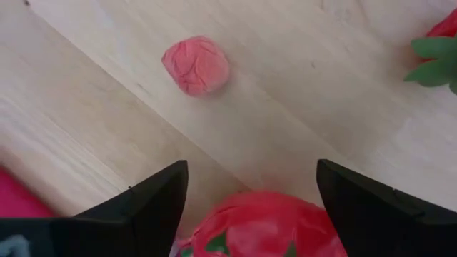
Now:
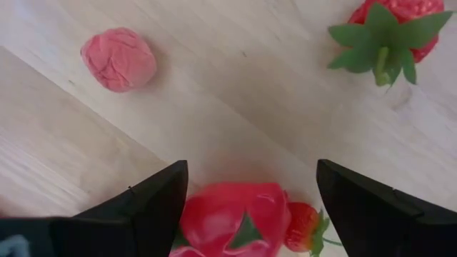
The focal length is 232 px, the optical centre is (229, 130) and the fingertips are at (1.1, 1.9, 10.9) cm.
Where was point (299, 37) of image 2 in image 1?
[370, 50]
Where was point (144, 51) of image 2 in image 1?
[222, 58]
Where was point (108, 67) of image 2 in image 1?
[191, 71]
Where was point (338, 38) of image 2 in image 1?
[418, 50]
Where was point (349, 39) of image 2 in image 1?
[434, 52]
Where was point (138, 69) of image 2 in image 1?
[216, 75]
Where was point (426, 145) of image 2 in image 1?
out of view
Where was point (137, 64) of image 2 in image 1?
[216, 70]
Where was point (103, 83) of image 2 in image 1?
[183, 86]
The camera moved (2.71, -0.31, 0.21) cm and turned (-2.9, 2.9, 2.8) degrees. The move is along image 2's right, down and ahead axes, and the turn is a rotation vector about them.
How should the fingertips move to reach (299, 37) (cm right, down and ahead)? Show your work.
Same point in image 1: (370, 50)
Lens distortion: small
Corrected for the turn = (370, 50) rotated by (2.9, -2.9, -2.8) degrees = (353, 33)
Disparity in x = 353 - 299 = 54 px
Pixels from centre = 353 - 229 = 124 px
Depth = (focal length * move right - pixels from centre * move ahead) / disparity = (232 * 2.71 - 124 * 0.21) / 54 = (628.72 - 26.04) / 54 = 602.68 / 54 = 11.2 cm
Right of the camera = (x - centre x) * depth / focal length = (299 - 229) * 11.2 / 232 = 3.4 cm
Down from the camera = (y - centre y) * depth / focal length = (37 - 130) * 11.2 / 232 = -4.5 cm
Offset = (right, down, depth) - fingertips = (3.4, -4.5, 11.2) - (1.1, 1.9, 10.9) = (2.3, -6.4, 0.3) cm
Between the fingers? no
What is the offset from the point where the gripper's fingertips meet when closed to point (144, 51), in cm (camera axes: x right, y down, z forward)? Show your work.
Same point in image 1: (222, 58)
Lens distortion: small
Corrected for the turn = (222, 58) rotated by (2.9, -2.9, -2.8) degrees = (206, 45)
Disparity in x = 206 - 144 = 62 px
Pixels from centre = 206 - 229 = -23 px
Depth = (focal length * move right - pixels from centre * move ahead) / disparity = (232 * 2.71 - (-23) * 0.21) / 62 = (628.72 - (-4.83)) / 62 = 633.55 / 62 = 10.2 cm
Right of the camera = (x - centre x) * depth / focal length = (144 - 229) * 10.2 / 232 = -3.7 cm
Down from the camera = (y - centre y) * depth / focal length = (51 - 130) * 10.2 / 232 = -3.5 cm
Offset = (right, down, depth) - fingertips = (-3.7, -3.5, 10.2) - (1.1, 1.9, 10.9) = (-4.8, -5.4, -0.7) cm
Between the fingers? no
